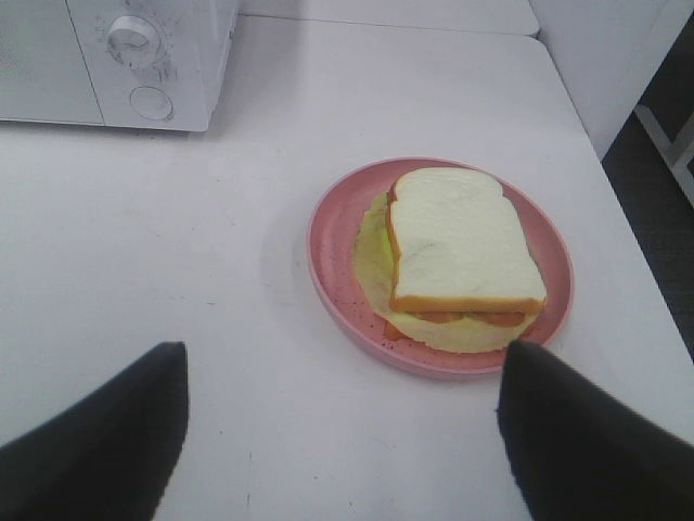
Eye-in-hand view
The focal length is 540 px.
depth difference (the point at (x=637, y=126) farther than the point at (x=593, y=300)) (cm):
143.8
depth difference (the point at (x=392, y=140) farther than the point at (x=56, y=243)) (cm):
11.6
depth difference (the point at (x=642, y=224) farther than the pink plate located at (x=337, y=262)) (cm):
114.3
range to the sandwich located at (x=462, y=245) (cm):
39.4
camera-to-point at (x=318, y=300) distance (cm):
41.8
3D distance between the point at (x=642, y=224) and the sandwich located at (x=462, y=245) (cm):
140.4
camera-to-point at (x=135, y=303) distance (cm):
40.3
